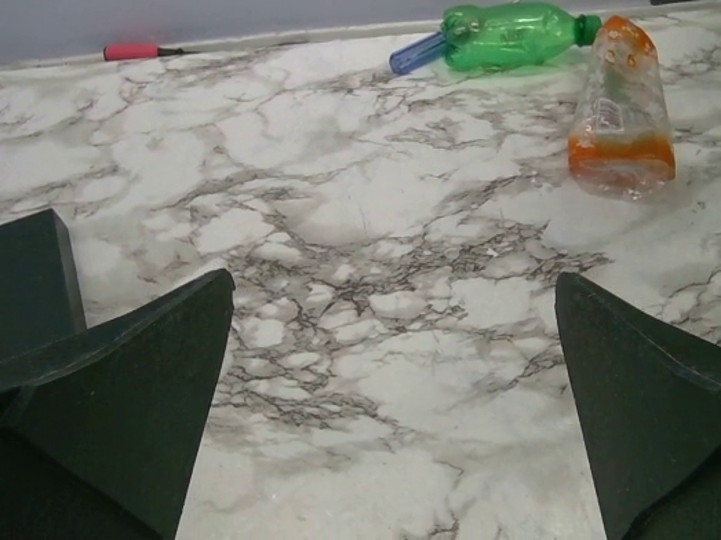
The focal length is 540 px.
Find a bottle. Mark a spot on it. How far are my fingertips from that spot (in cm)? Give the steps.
Where the fingertips would meet: at (393, 284), depth ≈ 14.9 cm
Bottle: at (621, 150), depth ≈ 43.6 cm
Forward = object depth - fingertip depth = 43.6 - 14.9 = 28.7 cm
Right of the fingertips ≈ 17.1 cm
Down from the fingertips ≈ -7.2 cm
Distance = √(forward² + right² + down²) = √(28.7² + 17.1² + (-7.2)²) = 34.2 cm
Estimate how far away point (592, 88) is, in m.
0.47
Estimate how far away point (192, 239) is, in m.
0.42
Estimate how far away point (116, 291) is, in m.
0.39
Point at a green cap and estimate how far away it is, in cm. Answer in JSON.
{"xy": [589, 24], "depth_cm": 54.3}
